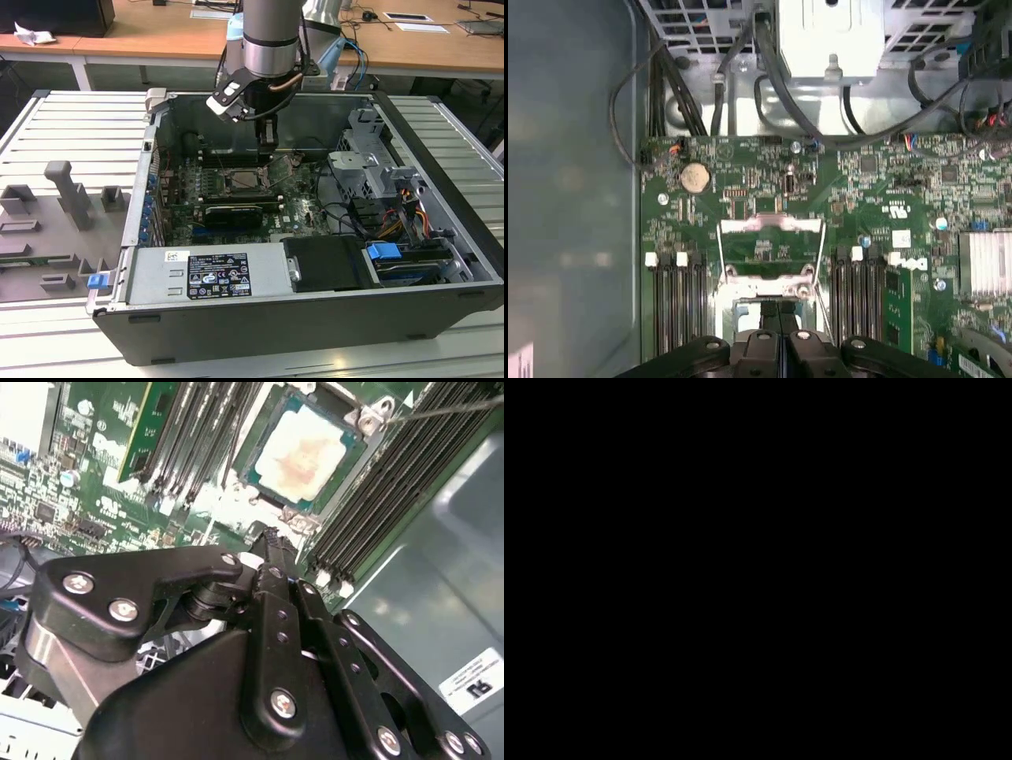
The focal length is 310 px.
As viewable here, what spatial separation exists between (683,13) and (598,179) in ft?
0.350

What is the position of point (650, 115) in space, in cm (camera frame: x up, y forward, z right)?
(5.9, 23.5, -8.1)

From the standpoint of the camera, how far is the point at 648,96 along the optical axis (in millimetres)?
237

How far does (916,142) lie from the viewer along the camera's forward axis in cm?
22.2

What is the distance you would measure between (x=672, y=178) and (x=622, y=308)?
3.57 inches

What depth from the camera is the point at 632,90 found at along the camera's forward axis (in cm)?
21.4

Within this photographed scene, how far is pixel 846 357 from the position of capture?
105 mm

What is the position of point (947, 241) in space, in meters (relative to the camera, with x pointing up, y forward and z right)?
(-0.035, 0.219, 0.134)

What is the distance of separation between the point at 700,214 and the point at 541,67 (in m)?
0.127

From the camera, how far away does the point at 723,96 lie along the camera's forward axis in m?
0.238

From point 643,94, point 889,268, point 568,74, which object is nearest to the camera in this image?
point 568,74

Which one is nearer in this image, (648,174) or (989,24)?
(989,24)

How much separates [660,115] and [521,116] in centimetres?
13.1

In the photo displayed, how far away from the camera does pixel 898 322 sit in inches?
7.66

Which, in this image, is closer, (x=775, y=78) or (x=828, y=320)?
(x=775, y=78)

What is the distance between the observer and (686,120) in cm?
23.2

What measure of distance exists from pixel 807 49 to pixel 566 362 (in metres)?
0.178

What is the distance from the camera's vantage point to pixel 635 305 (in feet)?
0.699

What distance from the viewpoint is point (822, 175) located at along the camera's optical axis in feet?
0.727

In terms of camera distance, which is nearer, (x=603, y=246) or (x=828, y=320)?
(x=603, y=246)

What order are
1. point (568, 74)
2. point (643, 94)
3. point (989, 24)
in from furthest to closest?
point (643, 94)
point (989, 24)
point (568, 74)

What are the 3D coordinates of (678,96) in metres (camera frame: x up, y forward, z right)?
(0.070, 0.230, -0.058)

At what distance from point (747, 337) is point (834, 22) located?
0.457 ft
